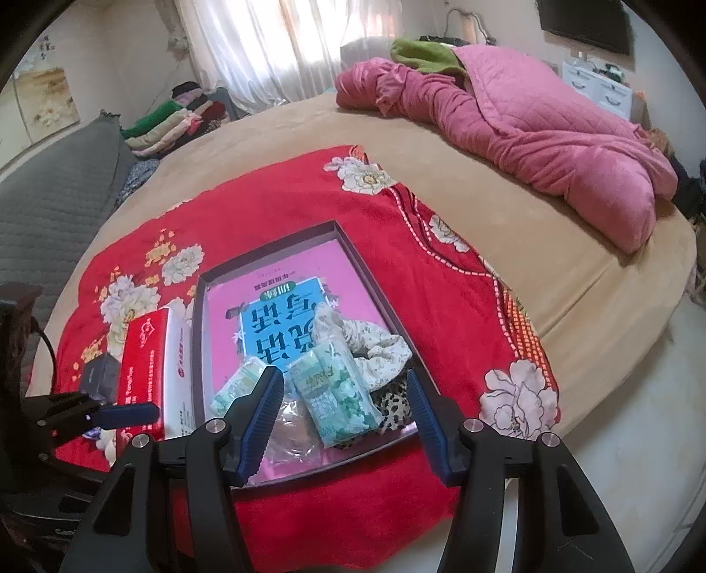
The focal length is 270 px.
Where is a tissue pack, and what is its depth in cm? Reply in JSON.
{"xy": [333, 399], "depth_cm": 18.9}
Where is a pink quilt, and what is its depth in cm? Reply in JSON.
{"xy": [530, 128], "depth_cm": 39.9}
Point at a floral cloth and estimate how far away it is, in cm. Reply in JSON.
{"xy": [375, 342], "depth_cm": 24.7}
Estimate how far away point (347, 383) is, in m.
0.189
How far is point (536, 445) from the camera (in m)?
0.063
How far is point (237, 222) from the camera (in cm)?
49.4
